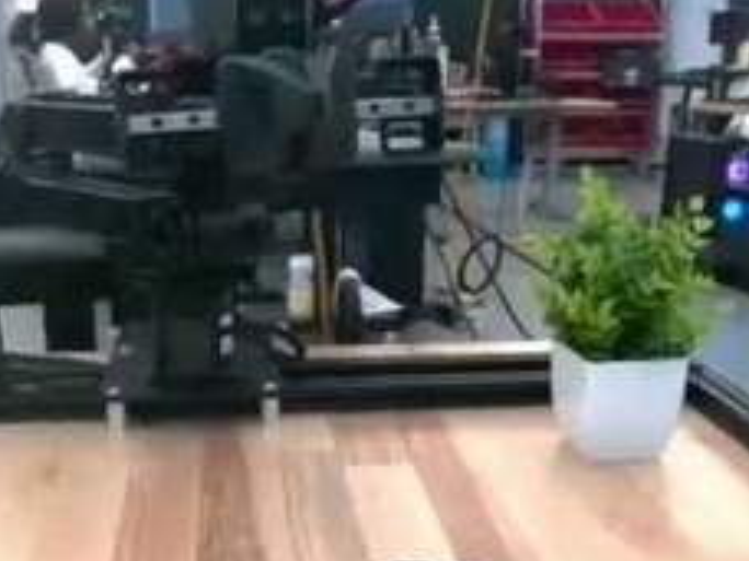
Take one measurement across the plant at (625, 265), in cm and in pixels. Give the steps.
Real size ~ 9.2 cm
Edges: (622, 206), (632, 359)
Size in pixels = sqrt((632 - 622)**2 + (359 - 206)**2) = 153 px
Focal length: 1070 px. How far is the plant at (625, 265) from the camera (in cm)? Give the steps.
Depth = focal length * real size / size in pixels = 1070 * 9.2 / 153 = 64.3 cm
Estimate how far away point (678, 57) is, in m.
4.928
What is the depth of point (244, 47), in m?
0.590
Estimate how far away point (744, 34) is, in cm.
481.0
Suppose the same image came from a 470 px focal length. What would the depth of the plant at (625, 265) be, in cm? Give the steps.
Depth = focal length * real size / size in pixels = 470 * 9.2 / 153 = 28.3 cm
